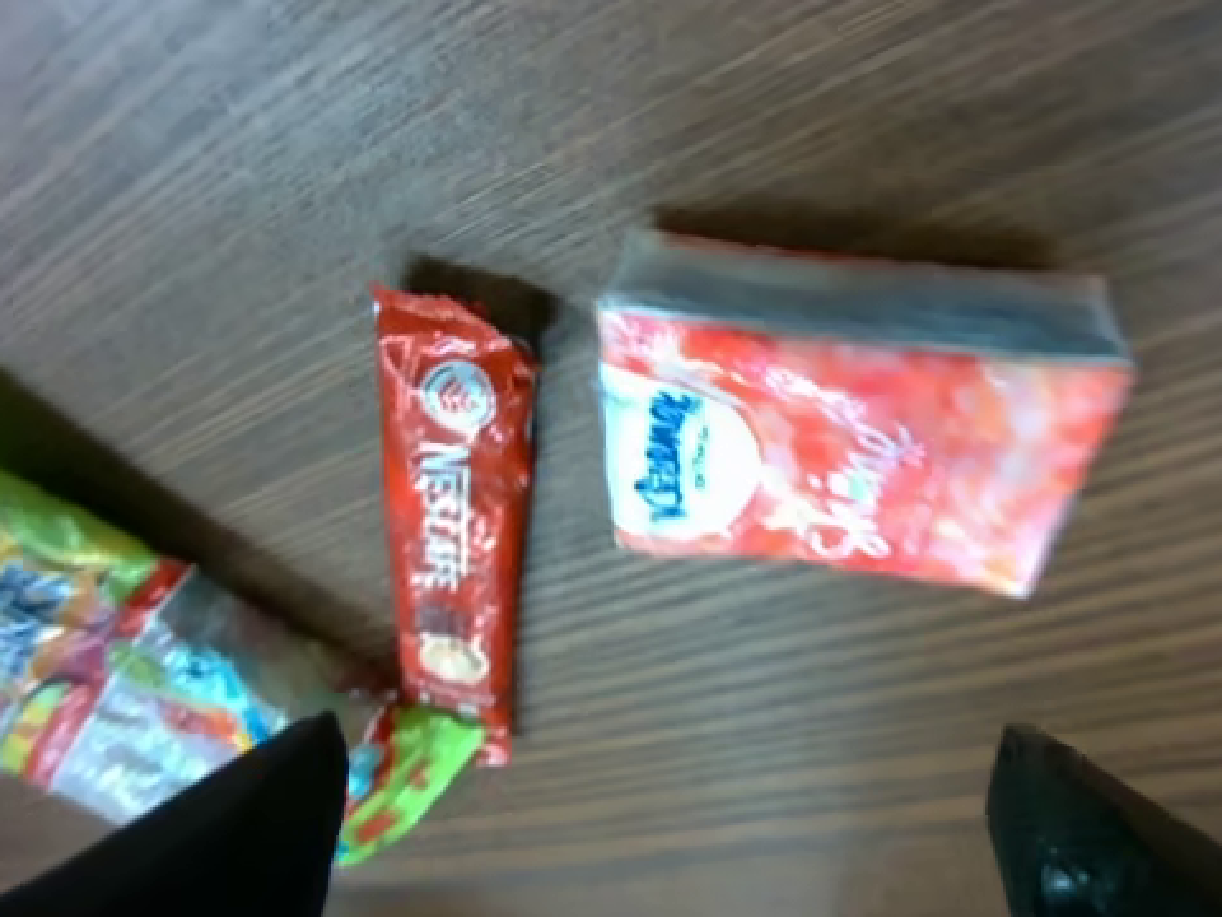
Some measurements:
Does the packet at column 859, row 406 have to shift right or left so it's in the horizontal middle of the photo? left
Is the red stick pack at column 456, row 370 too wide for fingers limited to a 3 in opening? no
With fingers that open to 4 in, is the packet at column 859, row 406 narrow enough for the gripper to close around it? yes
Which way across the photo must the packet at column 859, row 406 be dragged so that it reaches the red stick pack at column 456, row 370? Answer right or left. left
